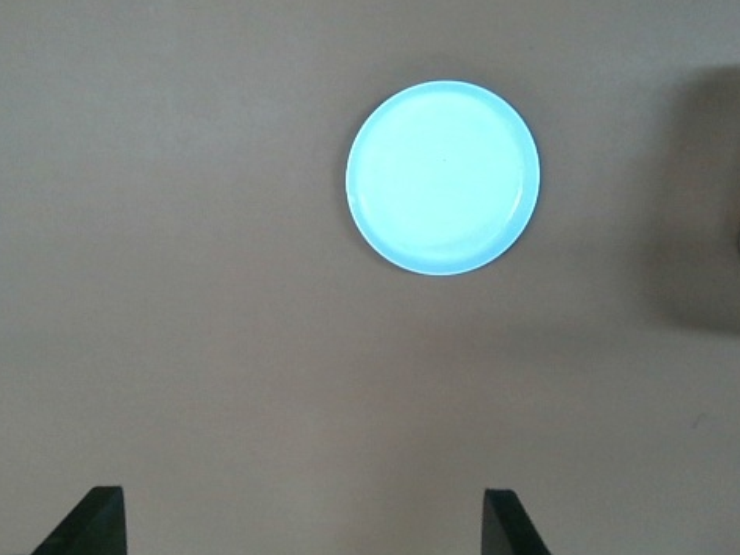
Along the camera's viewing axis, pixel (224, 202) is 614 millimetres out.
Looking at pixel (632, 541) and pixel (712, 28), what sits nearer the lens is pixel (712, 28).
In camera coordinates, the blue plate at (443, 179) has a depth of 601 millimetres.
